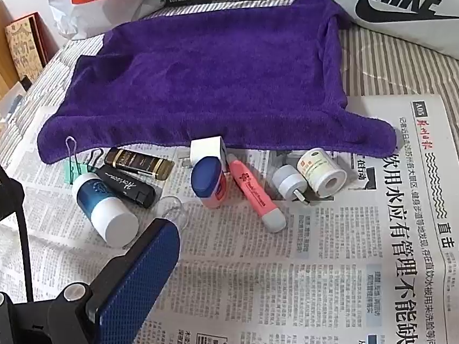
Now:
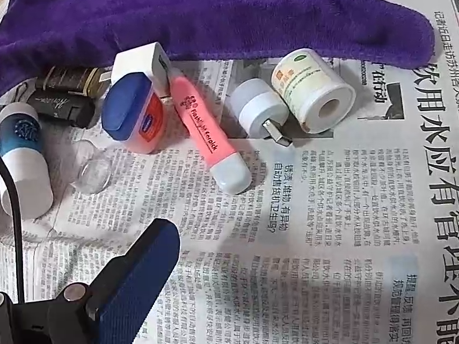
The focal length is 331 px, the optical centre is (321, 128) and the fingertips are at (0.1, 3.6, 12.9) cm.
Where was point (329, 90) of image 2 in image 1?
[331, 173]
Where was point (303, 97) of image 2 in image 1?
[316, 177]
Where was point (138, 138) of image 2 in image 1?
[214, 198]
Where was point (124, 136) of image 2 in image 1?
[207, 195]
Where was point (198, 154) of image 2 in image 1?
[251, 209]
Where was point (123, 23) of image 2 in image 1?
[192, 120]
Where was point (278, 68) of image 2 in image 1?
[301, 160]
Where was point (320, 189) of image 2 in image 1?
[326, 229]
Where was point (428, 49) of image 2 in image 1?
[392, 145]
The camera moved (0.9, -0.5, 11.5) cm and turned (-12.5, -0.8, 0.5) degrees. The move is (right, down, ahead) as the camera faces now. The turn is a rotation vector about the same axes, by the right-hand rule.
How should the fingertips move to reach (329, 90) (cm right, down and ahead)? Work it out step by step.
Same point in image 1: (331, 173)
Lens distortion: too large to triangulate
Estimated depth ≈ 14.3 cm
Right of the camera = (x − centre x) × depth ÷ focal length = (329 − 321) × 14.3 ÷ 331 = 0.3 cm
Down from the camera = (y − centre y) × depth ÷ focal length = (90 − 128) × 14.3 ÷ 331 = -1.6 cm
Offset = (right, down, depth) − fingertips = (0.3, -1.6, 14.3) − (0.1, 3.6, 12.9) = (0.2, -5.2, 1.4) cm
Between the fingers? no
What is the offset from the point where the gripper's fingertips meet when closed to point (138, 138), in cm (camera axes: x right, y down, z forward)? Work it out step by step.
Same point in image 1: (214, 198)
Lens distortion: too large to triangulate
Estimated depth ≈ 14.8 cm
Right of the camera ≈ -9.2 cm
Down from the camera ≈ 0.5 cm
Offset = (right, down, depth) − fingertips = (-9.2, 0.5, 14.8) − (0.1, 3.6, 12.9) = (-9.3, -3.1, 1.9) cm
Between the fingers? no
